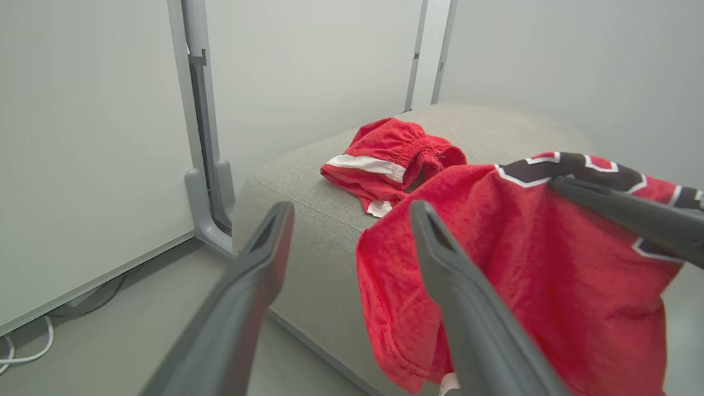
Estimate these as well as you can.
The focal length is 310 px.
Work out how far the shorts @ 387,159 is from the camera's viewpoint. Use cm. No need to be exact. 39 centimeters
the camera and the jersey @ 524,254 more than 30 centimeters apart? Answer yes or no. no
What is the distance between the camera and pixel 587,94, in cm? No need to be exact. 99 centimeters
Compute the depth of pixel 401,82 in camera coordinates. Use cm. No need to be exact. 136 centimeters
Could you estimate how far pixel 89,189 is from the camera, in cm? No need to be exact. 56 centimeters
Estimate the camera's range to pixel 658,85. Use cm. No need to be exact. 85 centimeters
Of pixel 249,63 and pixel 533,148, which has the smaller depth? pixel 533,148
